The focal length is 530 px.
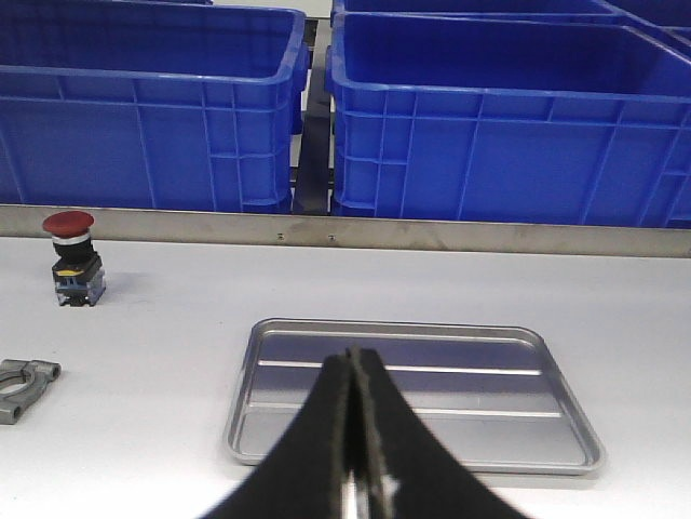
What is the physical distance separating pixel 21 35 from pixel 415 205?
2.013ft

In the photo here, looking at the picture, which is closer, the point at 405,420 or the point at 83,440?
the point at 405,420

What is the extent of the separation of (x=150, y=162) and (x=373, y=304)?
10.62 inches

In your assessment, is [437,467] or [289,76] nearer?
[437,467]

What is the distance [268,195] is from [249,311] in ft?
0.497

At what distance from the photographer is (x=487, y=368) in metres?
0.411

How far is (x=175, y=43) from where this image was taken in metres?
0.765

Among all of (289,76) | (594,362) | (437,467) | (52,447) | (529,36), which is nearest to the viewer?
(437,467)

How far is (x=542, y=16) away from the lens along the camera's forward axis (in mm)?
763

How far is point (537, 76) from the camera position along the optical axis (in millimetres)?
795

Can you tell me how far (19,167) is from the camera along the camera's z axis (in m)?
0.551

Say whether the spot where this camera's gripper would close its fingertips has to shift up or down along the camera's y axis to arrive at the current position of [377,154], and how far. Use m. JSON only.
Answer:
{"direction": "up", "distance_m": 0.127}

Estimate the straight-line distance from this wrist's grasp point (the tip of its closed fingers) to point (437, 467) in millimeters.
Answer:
46

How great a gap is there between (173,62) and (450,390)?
631mm

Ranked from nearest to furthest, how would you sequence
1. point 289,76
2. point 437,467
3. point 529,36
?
1. point 437,467
2. point 289,76
3. point 529,36

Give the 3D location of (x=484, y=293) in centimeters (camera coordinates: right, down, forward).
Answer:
(13.7, 4.5, 51.5)

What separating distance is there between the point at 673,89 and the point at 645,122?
0.558 ft

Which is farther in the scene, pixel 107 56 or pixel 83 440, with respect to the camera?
pixel 107 56

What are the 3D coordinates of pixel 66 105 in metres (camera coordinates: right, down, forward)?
(-0.263, -0.135, 0.512)

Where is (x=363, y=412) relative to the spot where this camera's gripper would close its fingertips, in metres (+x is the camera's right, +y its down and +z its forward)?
(0.000, -0.005, -0.028)

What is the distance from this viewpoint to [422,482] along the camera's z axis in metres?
0.068

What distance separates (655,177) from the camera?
0.551m

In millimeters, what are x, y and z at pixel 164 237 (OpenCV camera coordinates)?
(-194, -11, 584)

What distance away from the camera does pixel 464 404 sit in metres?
0.373

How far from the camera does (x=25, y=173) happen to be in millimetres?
555

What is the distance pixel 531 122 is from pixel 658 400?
0.268 metres

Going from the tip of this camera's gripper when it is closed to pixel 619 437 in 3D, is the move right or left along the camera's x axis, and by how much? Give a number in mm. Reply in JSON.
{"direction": "right", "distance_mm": 182}
